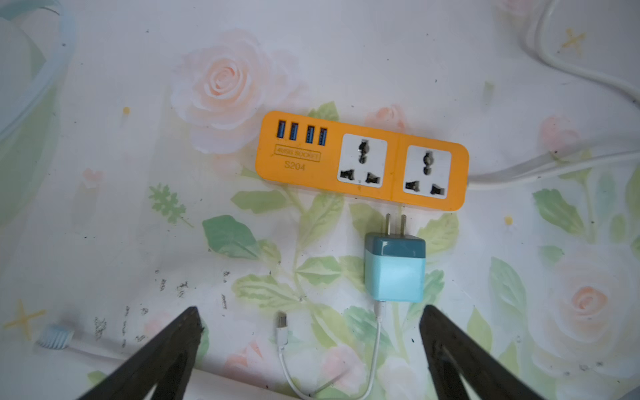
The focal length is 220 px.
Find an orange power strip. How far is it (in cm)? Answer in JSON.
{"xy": [316, 153], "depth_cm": 16.8}
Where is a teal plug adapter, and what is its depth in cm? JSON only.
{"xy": [394, 253], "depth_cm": 16.9}
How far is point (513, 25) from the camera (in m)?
0.215
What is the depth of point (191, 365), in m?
0.089
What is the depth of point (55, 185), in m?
0.190
